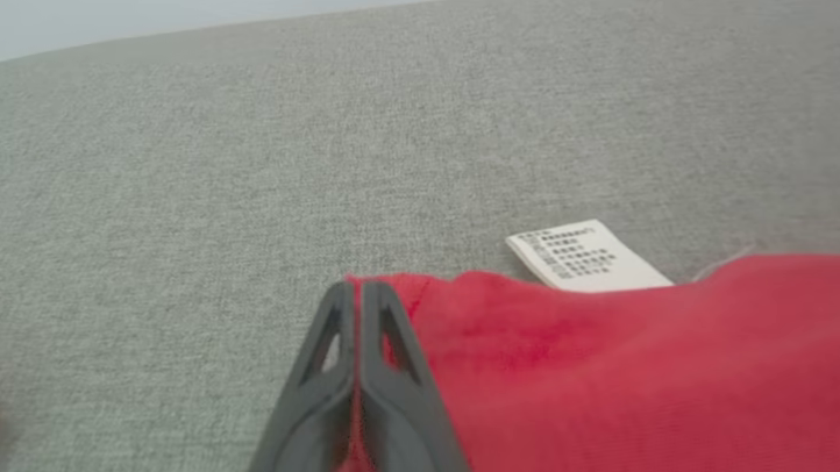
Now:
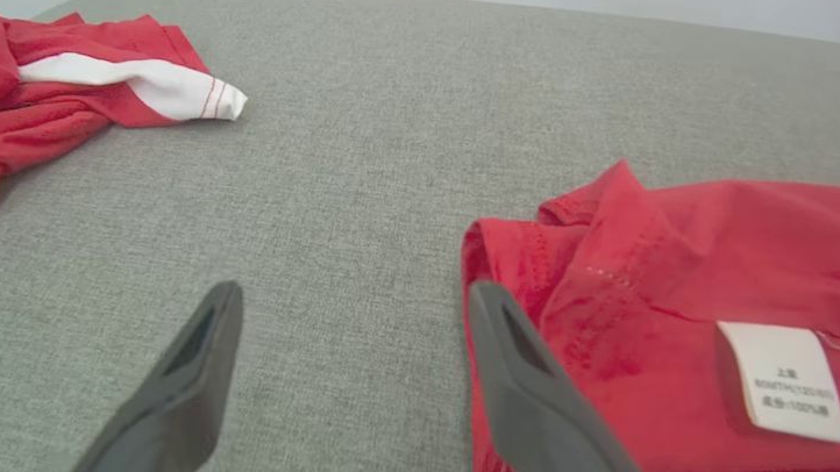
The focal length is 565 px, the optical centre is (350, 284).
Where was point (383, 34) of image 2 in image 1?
[259, 132]
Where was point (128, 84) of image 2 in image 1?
out of view
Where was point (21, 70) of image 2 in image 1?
out of view
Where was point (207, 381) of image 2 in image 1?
moved
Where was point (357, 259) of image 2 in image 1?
out of view
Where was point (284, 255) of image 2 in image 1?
out of view
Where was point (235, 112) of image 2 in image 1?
out of view
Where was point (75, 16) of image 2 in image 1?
out of view
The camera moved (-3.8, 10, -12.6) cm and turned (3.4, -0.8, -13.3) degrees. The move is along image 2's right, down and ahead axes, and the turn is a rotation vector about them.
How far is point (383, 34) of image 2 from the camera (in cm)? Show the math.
Match in image 1: (259, 132)
Lens distortion: small
With the camera's turn undone = (259, 132) rotated by (-3.4, 0.8, 13.3) degrees = (301, 152)
Shift in y = 152 - 34 = 118 px
Pixels from centre = 152 - 284 = -132 px
Depth = (focal length * move down - pixels from centre * move ahead) / shift = (565 * 10 - (-132) * (-12.6)) / 118 = (5650 - 1663.2) / 118 = 3986.8 / 118 = 33.8 cm
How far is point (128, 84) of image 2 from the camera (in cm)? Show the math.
Match in image 1: out of view, so can't triangulate
Depth: about 24.8 cm
